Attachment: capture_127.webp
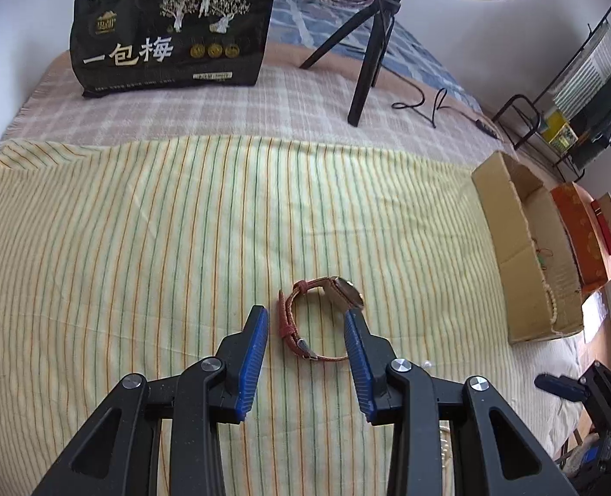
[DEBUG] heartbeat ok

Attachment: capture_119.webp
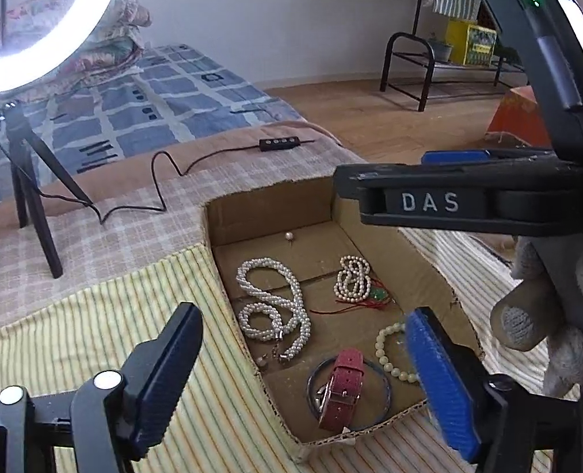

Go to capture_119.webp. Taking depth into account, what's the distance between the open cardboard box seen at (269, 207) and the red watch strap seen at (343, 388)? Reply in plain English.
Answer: Straight-line distance, the open cardboard box seen at (269, 207) to the red watch strap seen at (343, 388): 222 mm.
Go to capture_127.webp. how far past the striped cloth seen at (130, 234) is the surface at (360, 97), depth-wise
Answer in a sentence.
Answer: The range offset of the surface at (360, 97) beyond the striped cloth seen at (130, 234) is 123 mm.
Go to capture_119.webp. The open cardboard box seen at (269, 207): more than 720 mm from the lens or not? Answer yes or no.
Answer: no
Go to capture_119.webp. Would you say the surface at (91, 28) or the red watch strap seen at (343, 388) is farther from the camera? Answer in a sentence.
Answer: Comparing the red watch strap seen at (343, 388) and the surface at (91, 28), the more distant object is the surface at (91, 28).
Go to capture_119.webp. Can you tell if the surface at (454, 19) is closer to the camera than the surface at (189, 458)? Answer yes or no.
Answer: no
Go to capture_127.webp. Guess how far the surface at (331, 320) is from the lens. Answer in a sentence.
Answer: The surface at (331, 320) lies at roughly 185 mm from the camera.
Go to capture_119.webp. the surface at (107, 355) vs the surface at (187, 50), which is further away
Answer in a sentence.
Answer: Of the surface at (107, 355) and the surface at (187, 50), the more remote from the camera is the surface at (187, 50).
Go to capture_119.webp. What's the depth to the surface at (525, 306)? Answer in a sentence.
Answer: The surface at (525, 306) is at a depth of 114 mm.
